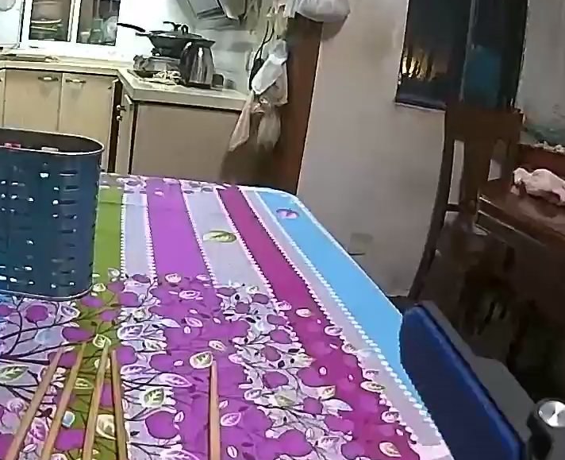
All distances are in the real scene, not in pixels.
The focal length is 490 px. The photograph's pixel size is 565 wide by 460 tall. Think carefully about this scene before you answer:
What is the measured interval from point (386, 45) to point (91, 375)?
5.525ft

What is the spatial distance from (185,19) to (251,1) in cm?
128.1

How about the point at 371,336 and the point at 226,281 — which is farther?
the point at 226,281

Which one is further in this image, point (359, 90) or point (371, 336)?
point (359, 90)

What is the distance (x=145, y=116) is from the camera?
176.6 centimetres

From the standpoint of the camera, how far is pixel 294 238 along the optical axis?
2.255 feet

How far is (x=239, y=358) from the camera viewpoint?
402 mm

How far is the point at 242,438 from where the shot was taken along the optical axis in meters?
0.313

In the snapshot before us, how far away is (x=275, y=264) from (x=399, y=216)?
151.3cm

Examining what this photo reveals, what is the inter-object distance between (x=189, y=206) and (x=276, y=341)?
35.2cm

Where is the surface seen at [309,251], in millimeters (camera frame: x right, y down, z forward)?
(37, 29, 657)

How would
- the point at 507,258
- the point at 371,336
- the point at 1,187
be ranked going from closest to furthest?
the point at 1,187 < the point at 371,336 < the point at 507,258

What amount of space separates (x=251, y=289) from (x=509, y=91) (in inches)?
85.69

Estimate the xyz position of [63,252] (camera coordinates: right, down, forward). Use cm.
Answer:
(-19.4, 2.3, 40.4)

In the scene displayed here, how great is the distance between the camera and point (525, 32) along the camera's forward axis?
2.097 metres

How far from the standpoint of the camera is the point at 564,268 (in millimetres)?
927

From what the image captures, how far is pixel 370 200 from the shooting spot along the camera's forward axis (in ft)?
6.334

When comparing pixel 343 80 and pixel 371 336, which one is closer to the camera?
pixel 371 336

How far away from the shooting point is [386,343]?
46.8 cm

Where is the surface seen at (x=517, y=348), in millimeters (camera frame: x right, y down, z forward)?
(946, 480, 1741)

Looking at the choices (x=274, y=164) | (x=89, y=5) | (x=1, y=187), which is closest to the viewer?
(x=1, y=187)

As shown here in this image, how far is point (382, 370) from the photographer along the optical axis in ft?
1.387

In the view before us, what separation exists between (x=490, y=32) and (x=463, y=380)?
2.347 meters
